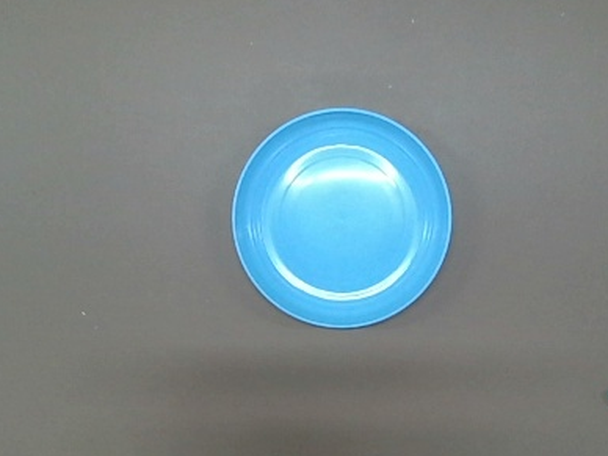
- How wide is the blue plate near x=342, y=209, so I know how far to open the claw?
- Best guess: 7.7 inches.
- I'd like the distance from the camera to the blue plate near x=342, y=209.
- The depth is 22.1 inches.
